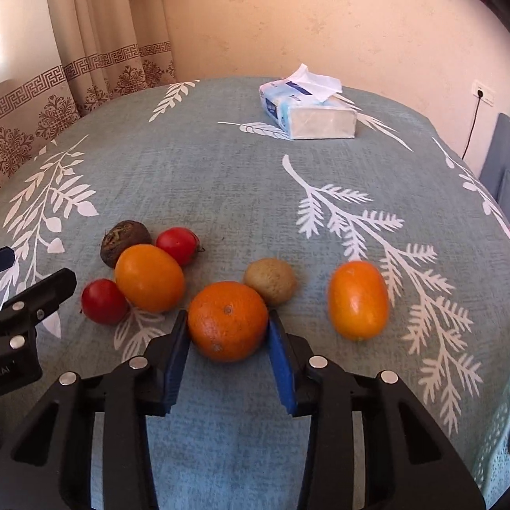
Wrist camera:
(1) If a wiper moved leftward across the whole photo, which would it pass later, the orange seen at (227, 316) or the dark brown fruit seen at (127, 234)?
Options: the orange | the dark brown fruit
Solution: the dark brown fruit
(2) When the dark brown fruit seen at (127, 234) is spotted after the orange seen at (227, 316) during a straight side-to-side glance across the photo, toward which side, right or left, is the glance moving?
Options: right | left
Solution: left
